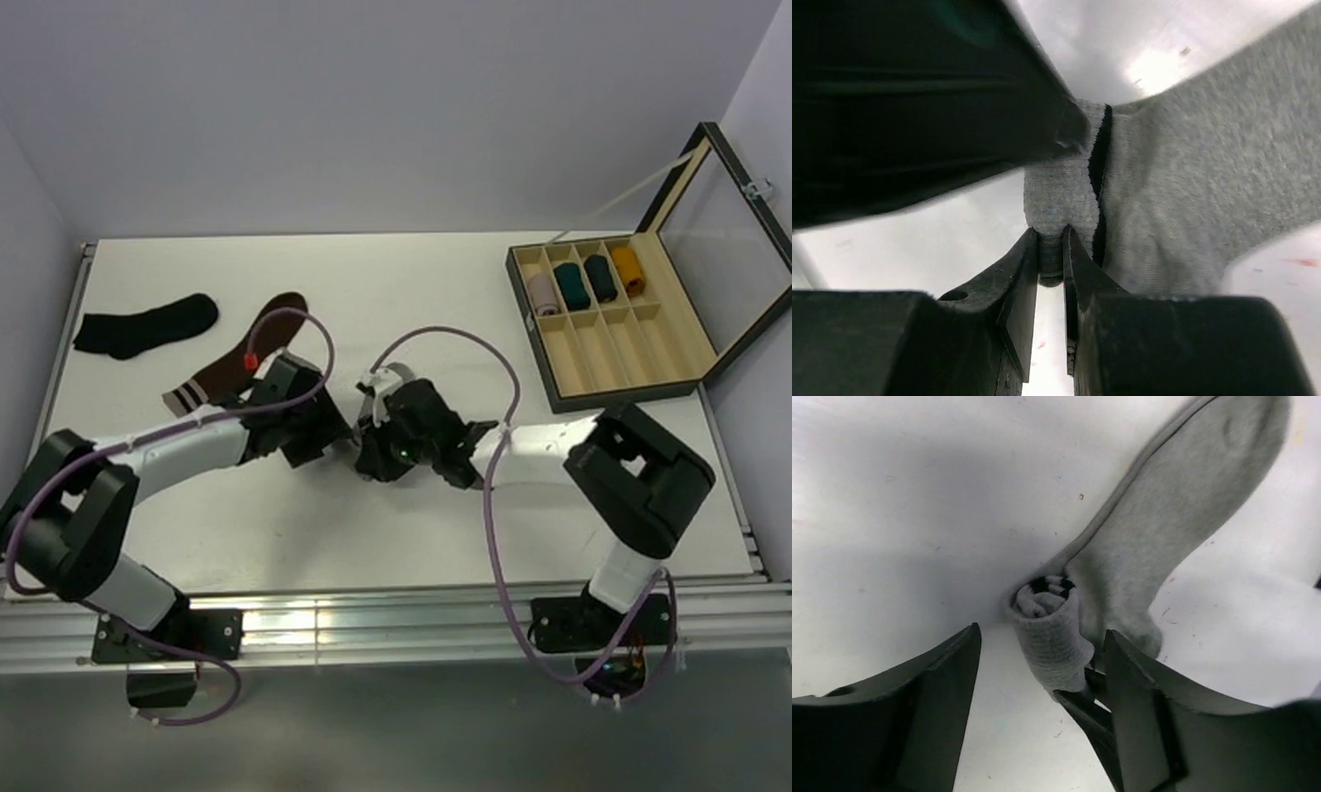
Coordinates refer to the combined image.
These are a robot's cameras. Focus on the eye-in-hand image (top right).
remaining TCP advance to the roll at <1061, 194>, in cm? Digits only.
1.0

